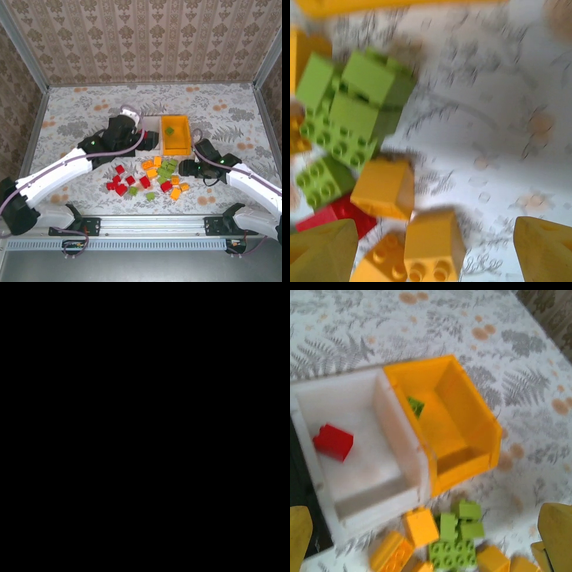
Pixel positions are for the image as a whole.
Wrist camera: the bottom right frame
In the real world, the longest dimension of the orange-yellow bin at (x=480, y=428) is about 18.1 centimeters.
The range from the camera to the orange-yellow bin at (x=480, y=428) is 33.9 centimeters.
